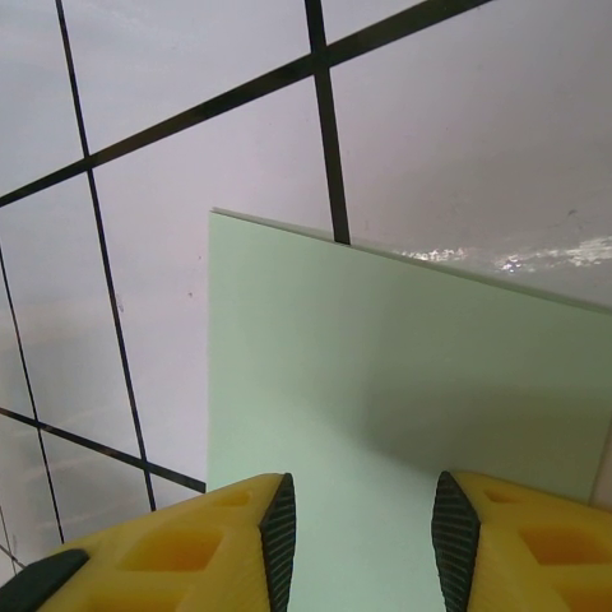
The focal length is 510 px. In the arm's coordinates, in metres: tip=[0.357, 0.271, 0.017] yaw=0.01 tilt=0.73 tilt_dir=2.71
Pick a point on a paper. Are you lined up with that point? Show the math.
Paper: at (398, 383)
Where the gripper would land if it went straight down: (398, 478)
Gap right in the image: about 0.001 m
Gap up in the image: about 0.020 m
Image right, in the arm's axes = (cos(yaw), sin(yaw)) = (cos(0.01), sin(0.01)) = (1.000, 0.010)
Image up, in the arm's axes = (-sin(yaw), cos(yaw)) = (-0.010, 1.000)
Move = gap right * image right + gap up * image up = 0.001 * (1.000, 0.010) + 0.020 * (-0.010, 1.000) = (0.001, 0.020) m
Goal = tip + move = (0.357, 0.271) + (0.001, 0.020) = (0.358, 0.291) m
Length of the move = sqrt(0.001^2 + 0.020^2) = 0.02002 m
Lined up (within 0.02 m)? 0.02002 >= 0.02, so no
